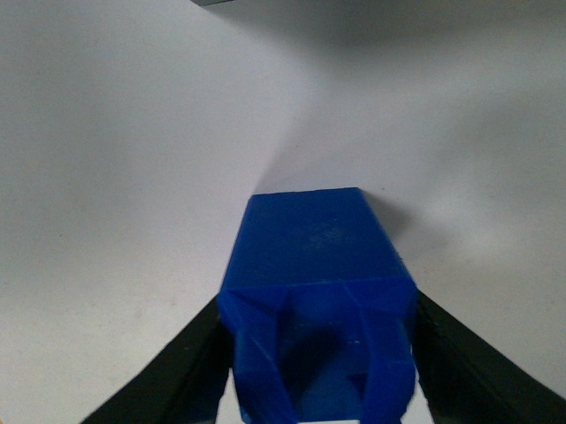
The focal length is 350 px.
<question>Quick one: depth of point (360, 32) in centimetres? Digits only.</question>
<answer>11.8</answer>
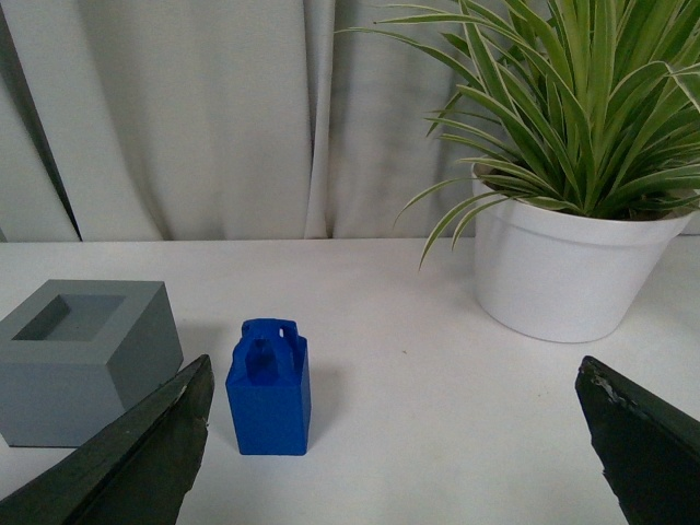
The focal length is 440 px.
<question>Quick one: depth of point (527, 176) in centimetres? Digits only.</question>
<answer>32.5</answer>
